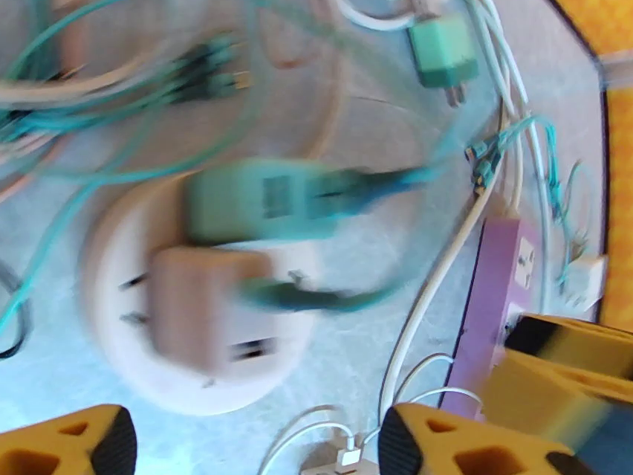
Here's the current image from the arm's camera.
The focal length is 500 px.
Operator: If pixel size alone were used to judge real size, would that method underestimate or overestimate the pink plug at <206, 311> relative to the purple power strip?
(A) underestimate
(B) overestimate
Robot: B
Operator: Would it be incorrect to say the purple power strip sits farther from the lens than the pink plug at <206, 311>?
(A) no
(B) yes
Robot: A
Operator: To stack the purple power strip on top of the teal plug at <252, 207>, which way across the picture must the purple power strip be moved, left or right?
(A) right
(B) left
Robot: B
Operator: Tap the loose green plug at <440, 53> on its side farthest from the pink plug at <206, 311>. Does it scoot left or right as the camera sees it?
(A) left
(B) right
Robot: A
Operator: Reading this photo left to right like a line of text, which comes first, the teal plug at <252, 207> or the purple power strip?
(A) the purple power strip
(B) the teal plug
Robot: B
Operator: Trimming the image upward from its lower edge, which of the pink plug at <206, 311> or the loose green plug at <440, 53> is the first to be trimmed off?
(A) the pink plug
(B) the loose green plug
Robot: A
